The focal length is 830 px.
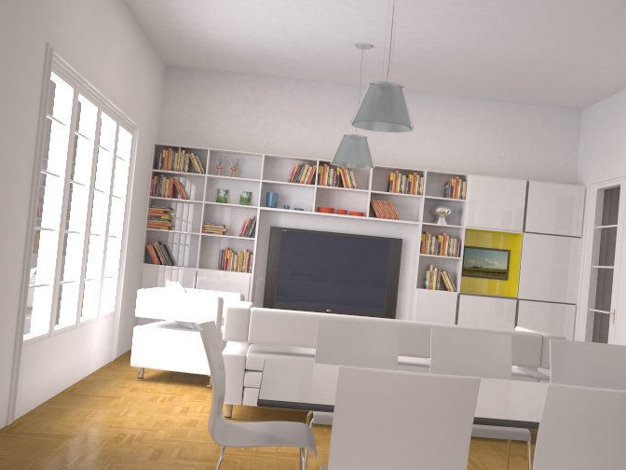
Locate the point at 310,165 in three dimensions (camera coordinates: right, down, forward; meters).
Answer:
(-0.03, -0.87, 10.39)

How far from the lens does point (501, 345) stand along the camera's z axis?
478 centimetres

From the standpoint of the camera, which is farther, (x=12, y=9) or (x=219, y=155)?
(x=219, y=155)

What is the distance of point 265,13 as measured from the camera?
7.72 m

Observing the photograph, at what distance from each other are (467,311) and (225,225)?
125 inches

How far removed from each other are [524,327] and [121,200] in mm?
4326

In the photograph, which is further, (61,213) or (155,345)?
(155,345)

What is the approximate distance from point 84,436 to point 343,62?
548 cm

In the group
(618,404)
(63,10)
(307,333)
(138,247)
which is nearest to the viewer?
(618,404)

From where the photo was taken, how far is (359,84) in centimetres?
1039

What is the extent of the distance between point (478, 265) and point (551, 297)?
980 millimetres

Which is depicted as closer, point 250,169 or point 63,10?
point 63,10

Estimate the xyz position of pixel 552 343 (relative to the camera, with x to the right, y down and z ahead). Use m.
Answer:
(1.40, 0.63, 4.79)

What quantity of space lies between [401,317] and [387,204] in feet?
4.73

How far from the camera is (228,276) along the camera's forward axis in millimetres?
10030

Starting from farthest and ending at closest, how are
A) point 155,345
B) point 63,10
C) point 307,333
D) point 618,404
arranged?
point 155,345, point 307,333, point 63,10, point 618,404

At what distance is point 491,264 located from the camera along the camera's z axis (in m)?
10.4

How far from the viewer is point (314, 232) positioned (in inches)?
405

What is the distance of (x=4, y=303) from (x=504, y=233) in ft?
22.5

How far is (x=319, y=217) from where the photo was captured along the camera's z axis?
34.1ft

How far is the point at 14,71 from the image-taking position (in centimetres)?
494

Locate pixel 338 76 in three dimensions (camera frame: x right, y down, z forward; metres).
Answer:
(0.31, -1.93, 10.03)

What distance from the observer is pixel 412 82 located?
393 inches
